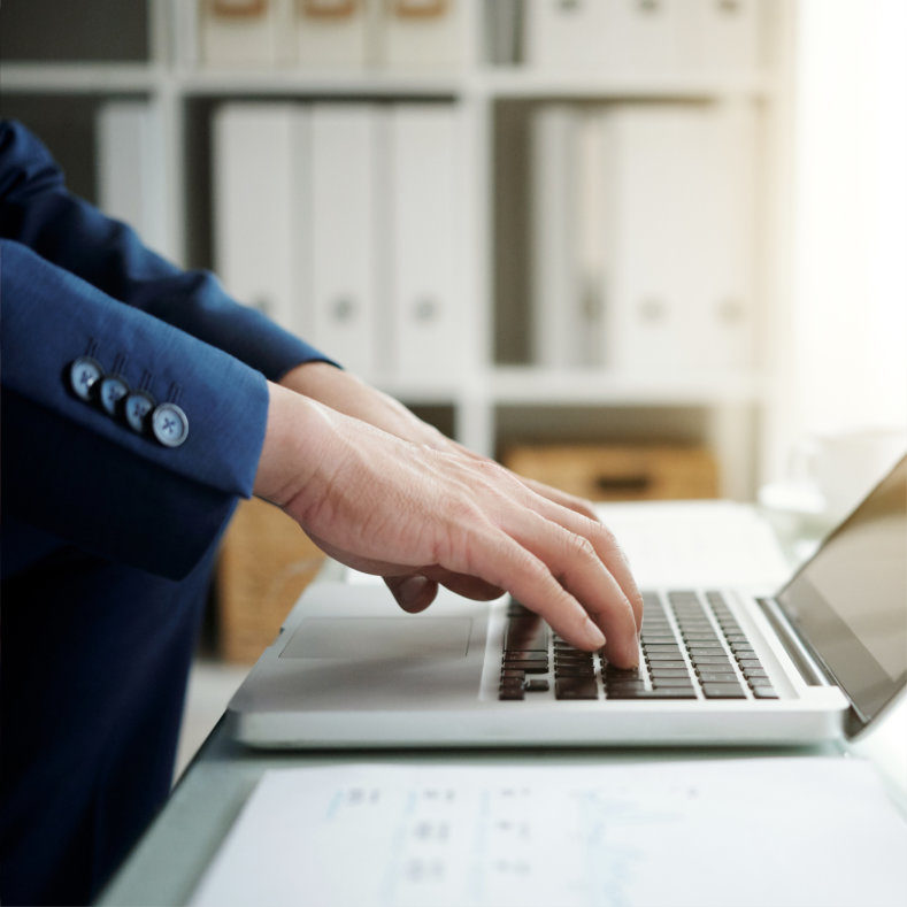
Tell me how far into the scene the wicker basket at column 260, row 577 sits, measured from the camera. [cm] Its depth is about 167.2 centimeters.
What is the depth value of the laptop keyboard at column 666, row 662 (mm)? That's 732 millimeters.
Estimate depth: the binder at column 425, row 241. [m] Around 1.607 meters.
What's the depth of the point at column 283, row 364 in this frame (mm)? About 867 millimeters from the camera.
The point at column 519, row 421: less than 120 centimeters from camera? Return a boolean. false
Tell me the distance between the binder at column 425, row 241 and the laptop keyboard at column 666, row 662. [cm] approx 94.4 centimeters
